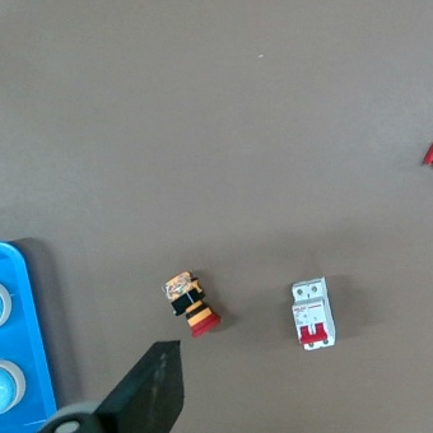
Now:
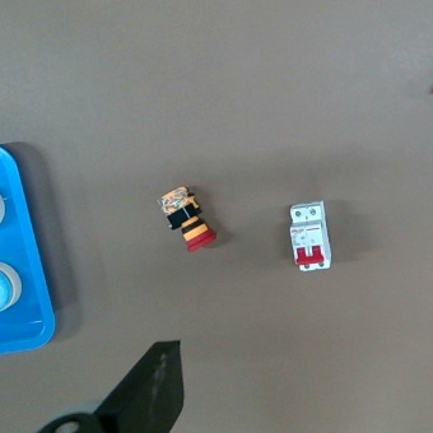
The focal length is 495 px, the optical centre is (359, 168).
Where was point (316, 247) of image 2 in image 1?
[319, 325]
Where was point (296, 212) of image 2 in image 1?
[297, 290]
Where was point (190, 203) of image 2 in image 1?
[193, 287]
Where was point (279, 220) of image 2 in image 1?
[281, 300]
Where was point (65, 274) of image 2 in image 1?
[70, 368]
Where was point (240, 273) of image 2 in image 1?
[245, 356]
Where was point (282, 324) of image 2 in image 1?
[289, 407]
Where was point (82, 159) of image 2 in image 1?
[88, 251]
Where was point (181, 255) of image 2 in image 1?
[186, 341]
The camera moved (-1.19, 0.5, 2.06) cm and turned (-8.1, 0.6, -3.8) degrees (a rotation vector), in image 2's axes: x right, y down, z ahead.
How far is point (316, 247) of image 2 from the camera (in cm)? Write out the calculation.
Match in image 1: (319, 325)
Lens distortion: small
Corrected for the turn = (319, 325) rotated by (8.1, -0.6, 3.8) degrees = (307, 248)
Parallax in x = 307 - 316 = -9 px, too small to triangulate
Estimated depth ≈ 56.3 cm
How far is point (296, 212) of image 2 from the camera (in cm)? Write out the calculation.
Match in image 1: (297, 290)
Lens distortion: small
Corrected for the turn = (297, 290) rotated by (8.1, -0.6, 3.8) degrees = (288, 214)
Parallax in x = 288 - 296 = -8 px, too small to triangulate
Estimated depth ≈ 57.8 cm
